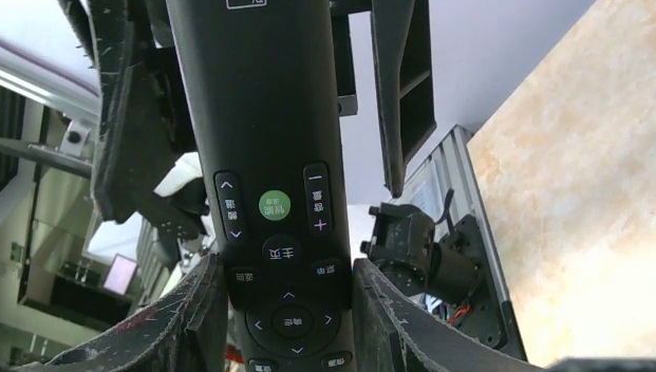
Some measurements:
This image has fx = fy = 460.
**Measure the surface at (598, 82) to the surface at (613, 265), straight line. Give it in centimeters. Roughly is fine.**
~22 cm

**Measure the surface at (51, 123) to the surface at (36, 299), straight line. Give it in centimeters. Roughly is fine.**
~157 cm

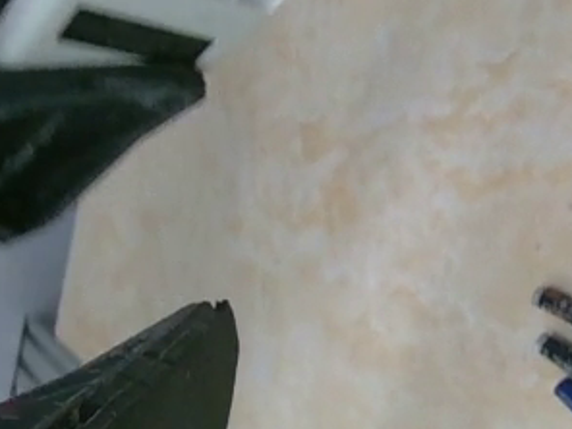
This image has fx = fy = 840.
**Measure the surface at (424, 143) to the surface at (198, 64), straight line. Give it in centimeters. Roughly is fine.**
~22 cm

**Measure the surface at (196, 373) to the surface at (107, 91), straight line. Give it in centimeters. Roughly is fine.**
~12 cm

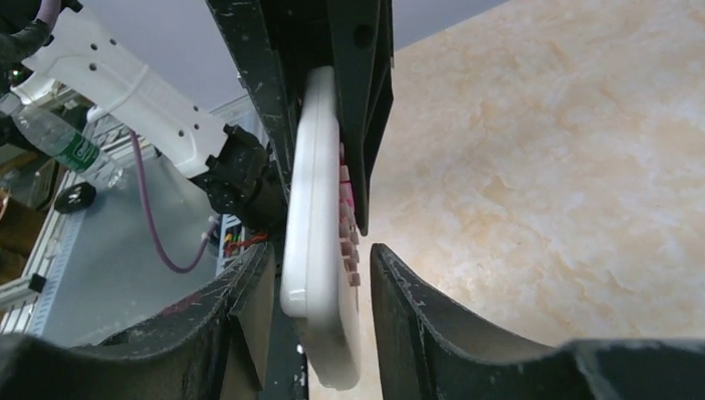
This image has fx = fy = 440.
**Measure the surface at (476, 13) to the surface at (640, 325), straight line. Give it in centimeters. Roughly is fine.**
~55 cm

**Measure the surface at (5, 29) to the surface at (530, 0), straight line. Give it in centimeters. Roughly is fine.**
~64 cm

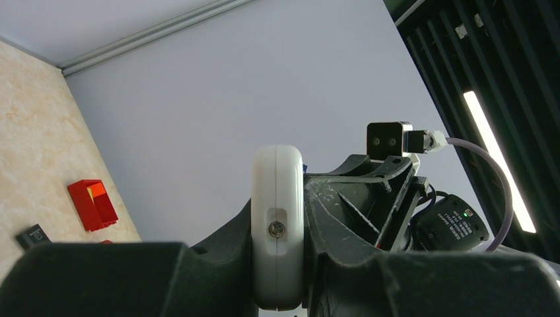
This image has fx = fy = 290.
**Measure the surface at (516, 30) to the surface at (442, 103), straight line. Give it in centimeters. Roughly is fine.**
~93 cm

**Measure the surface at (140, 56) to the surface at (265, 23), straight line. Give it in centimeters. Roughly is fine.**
~38 cm

